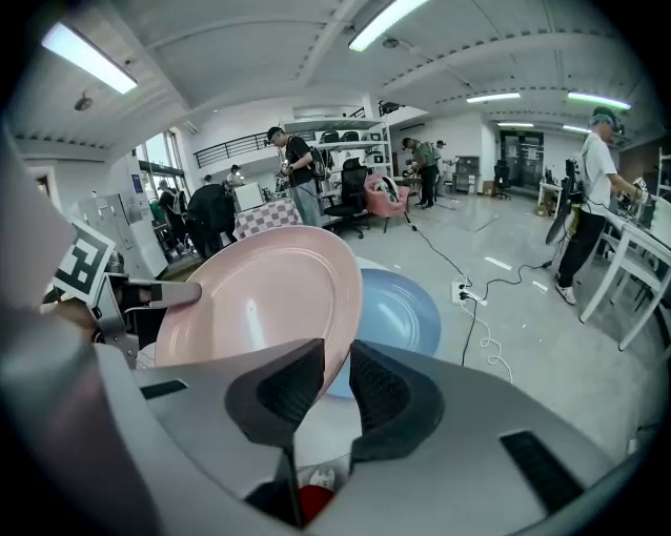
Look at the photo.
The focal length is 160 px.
Q1. Which of the point at (470, 243) and the pink plate @ (261, 303) is the camera farther from? Tell me briefly.
A1. I think the point at (470, 243).

Q2. So how far away from us is the point at (338, 144) in this picture? Round it. Tell me briefly.
A2. Close to 2.1 meters.

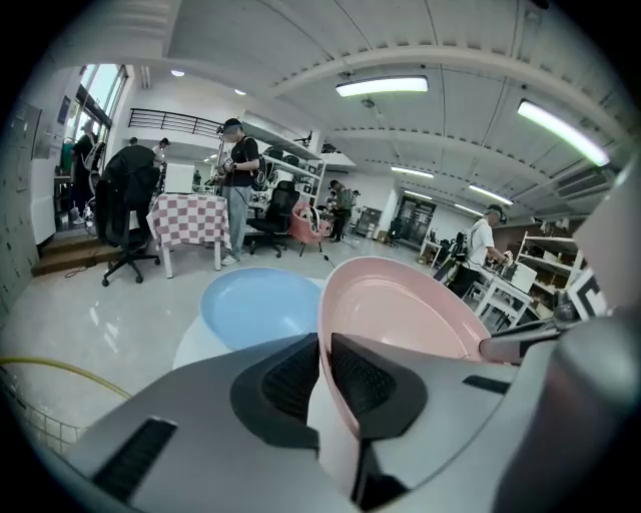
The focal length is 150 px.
Q3. Which of the pink plate @ (400, 310) and the point at (349, 250) is the camera farther from? Tell me briefly.
A3. I think the point at (349, 250).

Q4. So how far away from us is the point at (318, 176) in this picture? Round it. Tell me briefly.
A4. Close to 3.0 meters.

